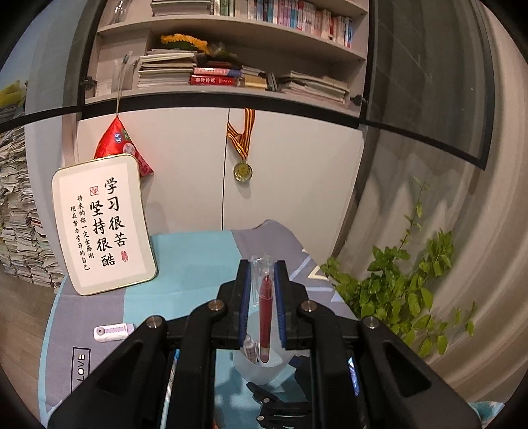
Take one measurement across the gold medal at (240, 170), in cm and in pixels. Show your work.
Physical span ≈ 6.3 cm
Opposite edges: (235, 165), (249, 179)
Apparent span = √((249 − 235)² + (179 − 165)²) = 20 px
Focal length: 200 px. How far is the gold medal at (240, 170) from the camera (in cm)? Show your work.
Depth = focal length × physical span ÷ apparent span = 200 × 6.3 ÷ 20 = 63.0 cm
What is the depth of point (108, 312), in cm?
23.9
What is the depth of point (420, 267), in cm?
47.1
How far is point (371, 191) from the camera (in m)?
0.80
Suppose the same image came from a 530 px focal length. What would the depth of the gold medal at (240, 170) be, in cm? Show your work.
Depth = focal length × physical span ÷ apparent span = 530 × 6.3 ÷ 20 = 166.9 cm
